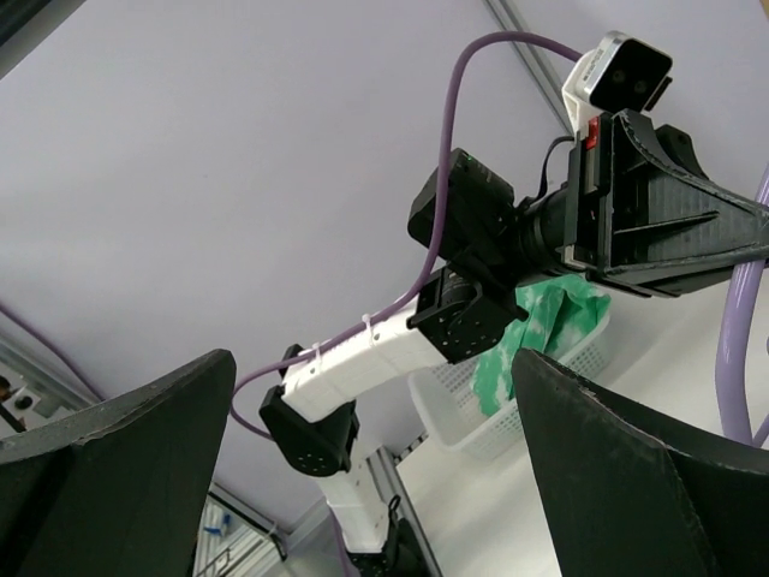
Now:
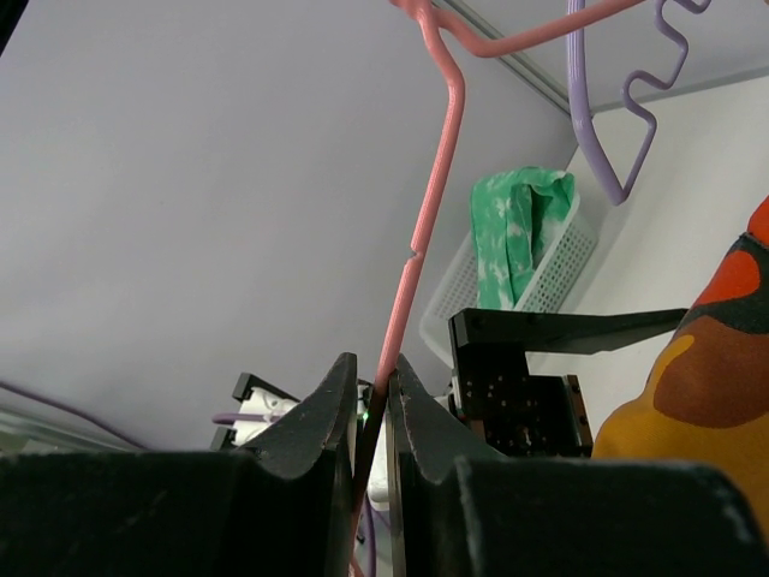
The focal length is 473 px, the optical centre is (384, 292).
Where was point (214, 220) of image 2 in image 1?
[250, 209]
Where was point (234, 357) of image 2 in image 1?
[222, 344]
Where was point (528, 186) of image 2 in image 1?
[563, 291]
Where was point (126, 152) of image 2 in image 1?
[189, 115]
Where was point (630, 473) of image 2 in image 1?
on the gripper
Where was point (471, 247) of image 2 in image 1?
hidden
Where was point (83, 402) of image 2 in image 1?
[61, 339]
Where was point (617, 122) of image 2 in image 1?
hidden
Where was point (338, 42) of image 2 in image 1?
[429, 80]
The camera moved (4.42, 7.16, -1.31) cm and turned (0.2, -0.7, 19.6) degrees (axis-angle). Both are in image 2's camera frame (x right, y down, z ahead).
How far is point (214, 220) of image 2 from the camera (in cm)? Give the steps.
Same point in image 1: (250, 209)
Lens distortion: small
Without the rotation = (250, 209) rotated by (-0.2, 0.7, -19.6) degrees = (236, 260)
Parallax in y = 260 - 220 = 40 px
Pixels from centre = 260 - 292 = -32 px
Depth = (focal length × move down - pixels from centre × move ahead) / parallax = (473 × 7.16 - (-32) × (-1.31)) / 40 = (3386.68 - 41.92) / 40 = 3344.76 / 40 = 83.6 cm
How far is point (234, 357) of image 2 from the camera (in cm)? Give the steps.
Same point in image 1: (222, 344)
Lens distortion: small
Without the rotation = (222, 344) rotated by (-0.2, 0.7, -19.6) degrees = (255, 396)
Parallax in y = 396 - 357 = 39 px
Pixels from centre = 396 - 292 = 104 px
Depth = (focal length × move down - pixels from centre × move ahead) / parallax = (473 × 7.16 - 104 × (-1.31)) / 39 = (3386.68 - (-136.24)) / 39 = 3522.92 / 39 = 90.3 cm
